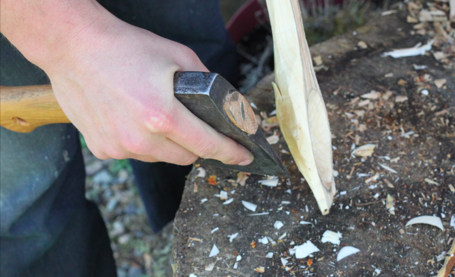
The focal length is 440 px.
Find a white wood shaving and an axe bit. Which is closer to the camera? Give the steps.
White wood shaving: at (409, 51), depth ~ 57.3 cm
Axe bit: at (228, 118), depth ~ 35.5 cm
Depths: 35.5 < 57.3
Answer: axe bit
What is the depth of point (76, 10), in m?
0.350
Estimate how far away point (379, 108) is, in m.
0.515
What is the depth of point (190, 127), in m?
0.361
